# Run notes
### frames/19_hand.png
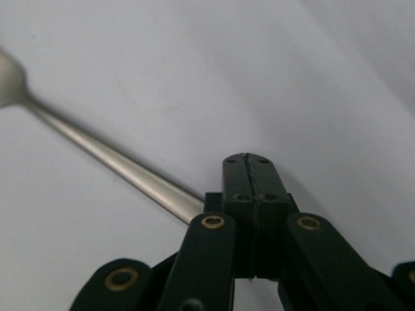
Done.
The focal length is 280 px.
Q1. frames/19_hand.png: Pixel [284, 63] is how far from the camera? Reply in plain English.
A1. The depth is 11.9 cm.

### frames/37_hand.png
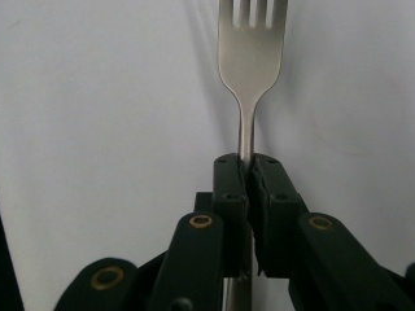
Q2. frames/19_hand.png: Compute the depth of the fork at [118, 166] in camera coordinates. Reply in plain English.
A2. I'd say 11.7 cm.

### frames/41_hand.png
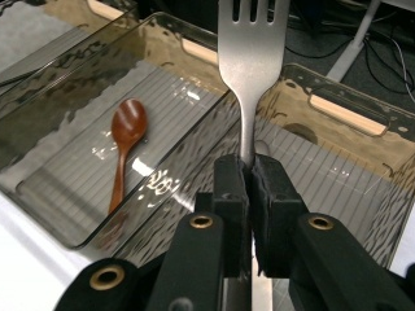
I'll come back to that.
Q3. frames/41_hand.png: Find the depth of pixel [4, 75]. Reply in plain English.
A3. The camera is 40.8 cm from pixel [4, 75].

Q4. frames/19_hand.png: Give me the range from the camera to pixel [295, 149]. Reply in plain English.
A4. That's 11.3 cm.

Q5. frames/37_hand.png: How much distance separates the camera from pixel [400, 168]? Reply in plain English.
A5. Depth: 11.8 cm.

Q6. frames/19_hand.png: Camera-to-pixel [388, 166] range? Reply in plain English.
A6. The depth is 10.9 cm.

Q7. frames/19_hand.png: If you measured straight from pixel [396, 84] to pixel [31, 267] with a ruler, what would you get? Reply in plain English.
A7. That's roughly 16.6 cm.

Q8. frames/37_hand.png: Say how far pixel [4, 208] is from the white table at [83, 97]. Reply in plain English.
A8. That's roughly 6.3 cm.

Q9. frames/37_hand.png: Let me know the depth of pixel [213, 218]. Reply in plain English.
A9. Approximately 7.0 cm.

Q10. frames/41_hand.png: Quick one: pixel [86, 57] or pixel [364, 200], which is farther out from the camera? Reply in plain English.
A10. That would be pixel [86, 57].

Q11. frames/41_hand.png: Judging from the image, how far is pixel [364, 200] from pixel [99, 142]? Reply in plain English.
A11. About 30.2 cm, straight-line.

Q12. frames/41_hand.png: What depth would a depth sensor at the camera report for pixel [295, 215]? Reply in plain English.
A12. Approximately 7.4 cm.

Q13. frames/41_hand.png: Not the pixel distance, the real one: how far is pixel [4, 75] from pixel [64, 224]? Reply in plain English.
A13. Around 26.5 cm.

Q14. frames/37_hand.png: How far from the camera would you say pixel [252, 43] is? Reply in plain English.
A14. It's 9.2 cm away.

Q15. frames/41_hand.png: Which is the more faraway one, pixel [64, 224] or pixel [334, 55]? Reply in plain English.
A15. That would be pixel [334, 55].

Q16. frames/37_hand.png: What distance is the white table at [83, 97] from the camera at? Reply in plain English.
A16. About 13.3 cm.

